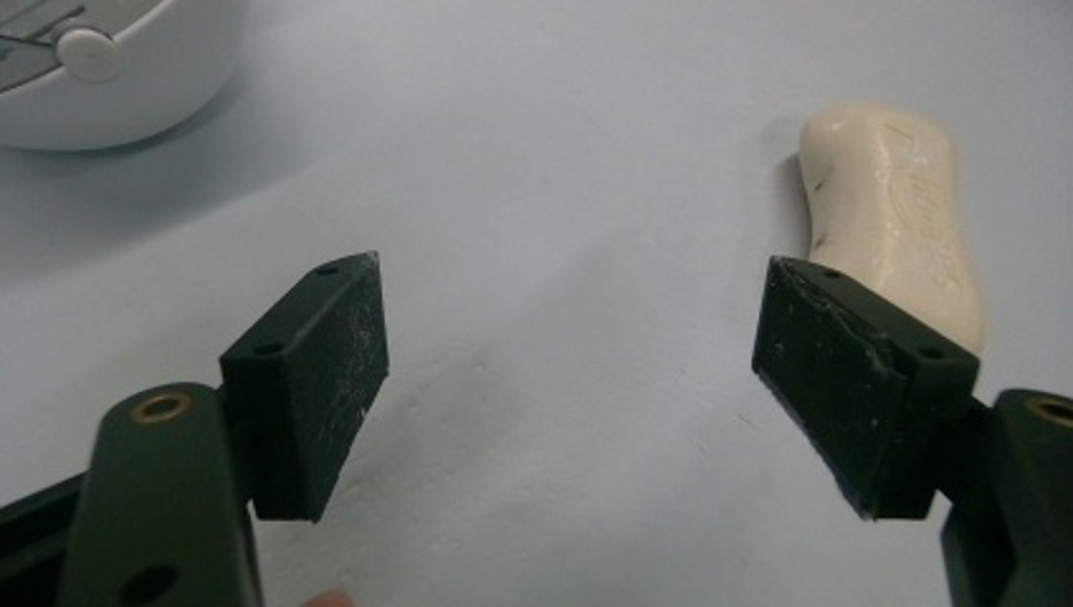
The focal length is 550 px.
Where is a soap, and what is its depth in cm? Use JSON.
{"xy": [902, 216], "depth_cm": 15.3}
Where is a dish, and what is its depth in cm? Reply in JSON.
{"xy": [107, 64], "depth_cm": 11.1}
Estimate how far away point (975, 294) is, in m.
0.146
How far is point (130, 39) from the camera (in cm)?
11.1
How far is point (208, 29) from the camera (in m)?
0.126
